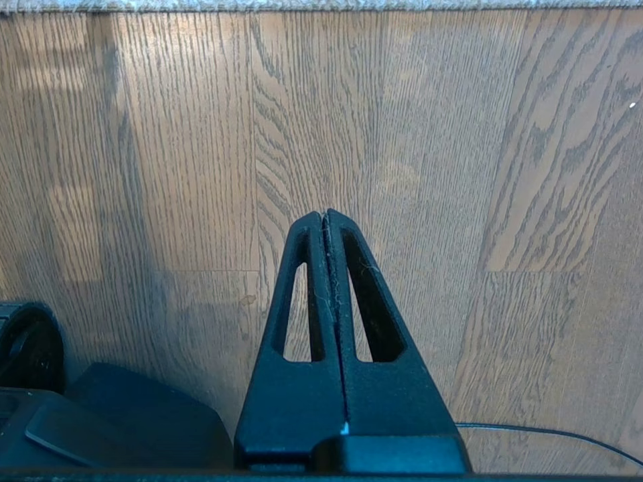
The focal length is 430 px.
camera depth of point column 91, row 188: 44.7 centimetres
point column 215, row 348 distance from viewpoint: 53.5 centimetres
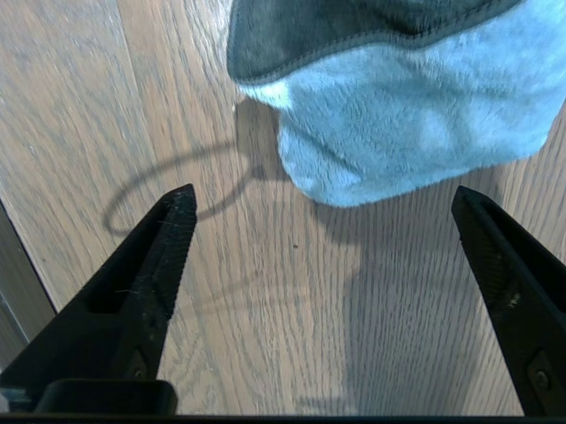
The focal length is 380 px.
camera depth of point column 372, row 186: 21.3 centimetres
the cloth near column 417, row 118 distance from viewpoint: 15.6 centimetres
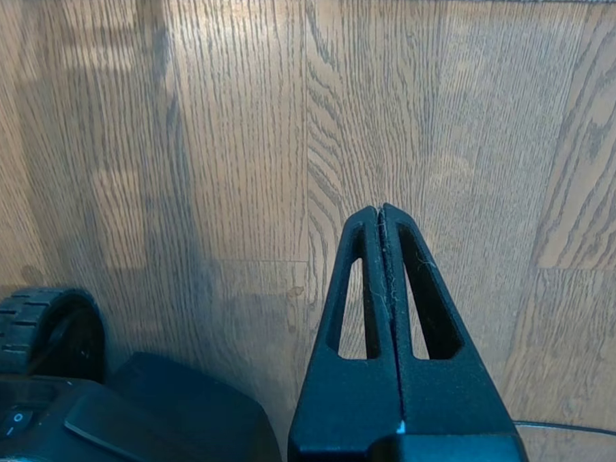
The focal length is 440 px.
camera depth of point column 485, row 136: 42.0 centimetres
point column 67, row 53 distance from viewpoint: 43.4 centimetres
